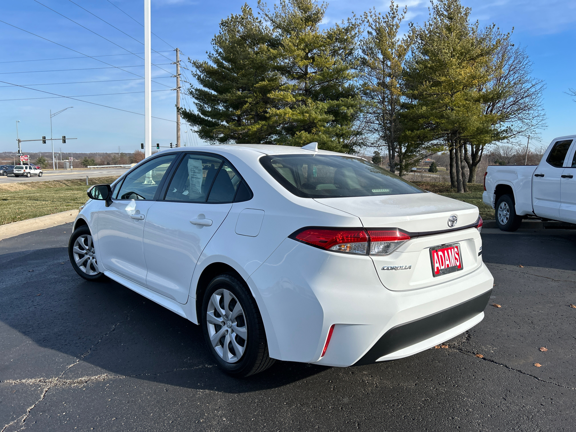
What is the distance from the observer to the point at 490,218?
33.1 feet

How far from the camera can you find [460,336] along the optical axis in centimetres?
366

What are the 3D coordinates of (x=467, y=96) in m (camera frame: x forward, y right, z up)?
(25.55, 10.92, 7.28)

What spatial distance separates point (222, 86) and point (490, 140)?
17.7m

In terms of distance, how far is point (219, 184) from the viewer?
10.5 ft

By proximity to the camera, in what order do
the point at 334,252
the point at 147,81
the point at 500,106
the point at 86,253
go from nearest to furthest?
the point at 334,252, the point at 86,253, the point at 147,81, the point at 500,106

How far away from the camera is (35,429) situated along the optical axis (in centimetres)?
239

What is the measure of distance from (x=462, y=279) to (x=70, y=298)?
13.2 feet

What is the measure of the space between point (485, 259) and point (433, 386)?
4130mm

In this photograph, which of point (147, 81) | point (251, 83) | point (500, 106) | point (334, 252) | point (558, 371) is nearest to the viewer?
point (334, 252)

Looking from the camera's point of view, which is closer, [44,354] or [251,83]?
[44,354]

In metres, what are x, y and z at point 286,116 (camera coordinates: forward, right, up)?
(25.25, -0.10, 6.00)

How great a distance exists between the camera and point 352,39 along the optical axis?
2814 cm

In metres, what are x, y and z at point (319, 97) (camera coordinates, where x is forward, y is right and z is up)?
(27.70, 2.08, 7.84)

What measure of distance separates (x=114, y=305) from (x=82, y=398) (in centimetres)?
180

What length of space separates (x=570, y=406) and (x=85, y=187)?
81.6ft

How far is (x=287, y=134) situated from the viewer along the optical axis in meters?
27.7

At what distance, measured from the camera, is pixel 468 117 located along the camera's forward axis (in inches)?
958

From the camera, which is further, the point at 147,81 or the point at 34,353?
the point at 147,81

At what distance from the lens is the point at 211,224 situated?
2.99 metres

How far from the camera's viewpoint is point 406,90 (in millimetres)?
28047

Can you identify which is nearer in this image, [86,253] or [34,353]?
[34,353]

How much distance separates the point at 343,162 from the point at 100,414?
2.55 metres
